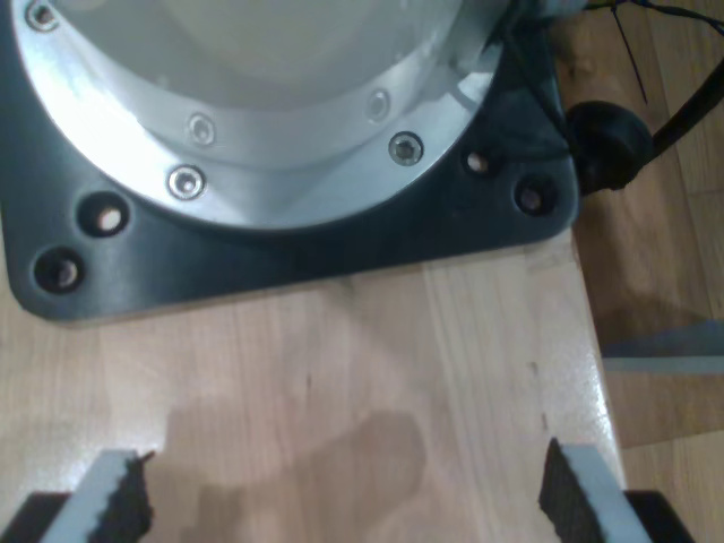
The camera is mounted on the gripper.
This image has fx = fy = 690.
### please estimate depth for the spot at (173, 412)
Reply in plain English.
17.5cm.

### Work out how far the spot at (442, 199) is from the spot at (341, 272). Reply in plain English.
roughly 3.1cm

### Say the depth of the dark arm base plate at pixel (284, 260). Reply in plain English.
16.3cm, roughly.

